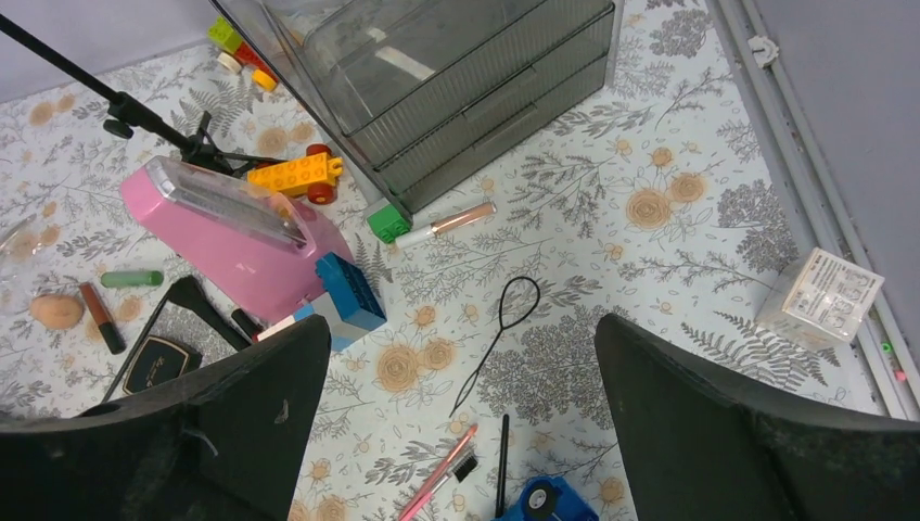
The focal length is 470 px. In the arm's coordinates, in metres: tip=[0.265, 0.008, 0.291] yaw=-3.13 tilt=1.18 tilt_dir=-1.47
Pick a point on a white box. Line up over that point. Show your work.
White box: at (819, 295)
Going straight down, the gripper lands at: (535, 378)
Error right in the image ≈ 0.213 m
Error up in the image ≈ 0.050 m
Image right, in the arm's axes = (cos(yaw), sin(yaw)) = (cos(-3.13), sin(-3.13)) = (-1.000, -0.012)
Image up, in the arm's axes = (-sin(yaw), cos(yaw)) = (0.012, -1.000)
Move = error right × image right + error up × image up = 0.213 × (-1.000, -0.012) + 0.050 × (0.012, -1.000) = (-0.212, -0.053) m
Target = tip + move = (0.265, 0.008) + (-0.212, -0.053) = (0.053, -0.045) m
Distance to move = √((-0.212)² + (-0.053)²) = 0.219 m
Already lined up (within 0.02 m)? 0.219 ≥ 0.02, so no
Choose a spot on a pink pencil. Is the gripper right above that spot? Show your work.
Pink pencil: at (439, 471)
Going straight down, the gripper lands at: (535, 378)
Error right in the image ≈ -0.086 m
Error up in the image ≈ -0.079 m
Image right, in the arm's axes = (cos(yaw), sin(yaw)) = (cos(-3.13), sin(-3.13)) = (-1.000, -0.012)
Image up, in the arm's axes = (-sin(yaw), cos(yaw)) = (0.012, -1.000)
Move = error right × image right + error up × image up = -0.086 × (-1.000, -0.012) + (-0.079) × (0.012, -1.000) = (0.085, 0.080) m
Target = tip + move = (0.265, 0.008) + (0.085, 0.080) = (0.350, 0.088) m
Distance to move = √(0.085² + 0.080²) = 0.117 m
Lined up (within 0.02 m)? 0.117 ≥ 0.02, so no
